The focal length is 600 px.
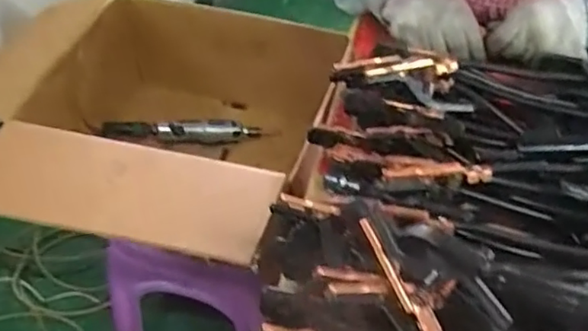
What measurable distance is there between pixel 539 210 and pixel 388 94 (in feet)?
0.65

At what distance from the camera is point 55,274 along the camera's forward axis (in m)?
1.48

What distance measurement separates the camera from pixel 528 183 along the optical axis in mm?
533

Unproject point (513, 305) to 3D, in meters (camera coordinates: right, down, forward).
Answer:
(0.168, 0.107, 0.448)

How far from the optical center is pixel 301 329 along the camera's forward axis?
0.44 metres

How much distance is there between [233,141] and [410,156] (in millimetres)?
604

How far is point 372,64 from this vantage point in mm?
638

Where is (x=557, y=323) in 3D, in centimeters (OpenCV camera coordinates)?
(20.1, 12.0, 44.5)

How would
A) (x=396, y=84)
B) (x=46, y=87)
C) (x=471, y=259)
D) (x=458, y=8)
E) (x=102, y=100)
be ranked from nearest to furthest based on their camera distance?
1. (x=471, y=259)
2. (x=396, y=84)
3. (x=458, y=8)
4. (x=46, y=87)
5. (x=102, y=100)

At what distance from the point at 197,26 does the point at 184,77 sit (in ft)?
0.41

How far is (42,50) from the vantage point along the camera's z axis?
3.556 feet

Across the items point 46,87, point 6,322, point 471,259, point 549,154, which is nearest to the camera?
point 471,259

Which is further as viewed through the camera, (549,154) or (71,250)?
(71,250)

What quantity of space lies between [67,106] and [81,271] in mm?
627

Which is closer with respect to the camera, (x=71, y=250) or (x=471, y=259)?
(x=471, y=259)

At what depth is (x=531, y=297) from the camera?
1.452 ft

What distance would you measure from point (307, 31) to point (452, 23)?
375mm

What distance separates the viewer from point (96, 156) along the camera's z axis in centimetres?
77.3

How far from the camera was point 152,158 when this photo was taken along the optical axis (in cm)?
77.3

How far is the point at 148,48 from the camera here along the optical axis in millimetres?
1116

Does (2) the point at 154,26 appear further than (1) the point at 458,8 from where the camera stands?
Yes

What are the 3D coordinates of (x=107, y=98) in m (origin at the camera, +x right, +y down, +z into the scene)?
(-0.367, -0.131, 1.198)

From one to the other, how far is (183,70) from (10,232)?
0.70 meters
